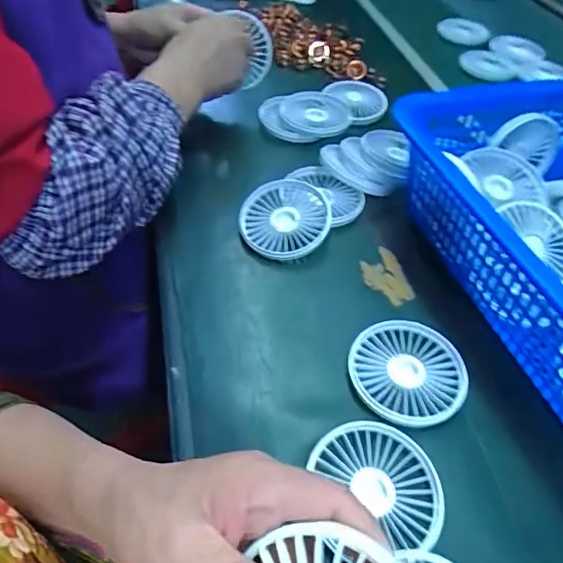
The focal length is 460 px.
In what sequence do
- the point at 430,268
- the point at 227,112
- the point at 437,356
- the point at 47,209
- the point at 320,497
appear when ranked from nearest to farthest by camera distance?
the point at 320,497 < the point at 47,209 < the point at 437,356 < the point at 430,268 < the point at 227,112

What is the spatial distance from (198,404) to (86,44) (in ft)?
1.07

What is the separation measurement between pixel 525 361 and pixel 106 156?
37.0 cm

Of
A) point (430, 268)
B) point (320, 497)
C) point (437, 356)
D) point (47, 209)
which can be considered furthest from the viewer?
point (430, 268)

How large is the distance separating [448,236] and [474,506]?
0.23 metres

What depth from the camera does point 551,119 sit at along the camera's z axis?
482 millimetres

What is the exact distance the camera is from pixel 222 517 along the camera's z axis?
0.593 feet

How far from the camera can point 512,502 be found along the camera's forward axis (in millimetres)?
312

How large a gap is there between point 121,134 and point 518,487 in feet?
1.30

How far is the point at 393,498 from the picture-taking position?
0.988 ft

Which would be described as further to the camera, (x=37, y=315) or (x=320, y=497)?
(x=37, y=315)

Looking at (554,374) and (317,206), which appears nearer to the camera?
(554,374)

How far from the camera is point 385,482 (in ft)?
1.00

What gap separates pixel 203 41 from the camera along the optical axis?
0.54 metres

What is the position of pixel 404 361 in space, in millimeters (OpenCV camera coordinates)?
(98, 64, 365)

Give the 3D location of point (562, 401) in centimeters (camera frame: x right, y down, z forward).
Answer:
(20.8, 8.9, 33.7)

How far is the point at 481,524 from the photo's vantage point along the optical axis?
12.21 inches

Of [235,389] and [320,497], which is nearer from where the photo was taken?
[320,497]

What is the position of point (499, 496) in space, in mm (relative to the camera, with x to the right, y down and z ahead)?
(150, 148, 314)

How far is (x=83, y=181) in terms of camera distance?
0.34m

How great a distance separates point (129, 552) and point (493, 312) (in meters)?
0.33

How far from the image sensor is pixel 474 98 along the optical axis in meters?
0.46

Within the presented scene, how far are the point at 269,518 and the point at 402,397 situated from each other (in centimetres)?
19.2
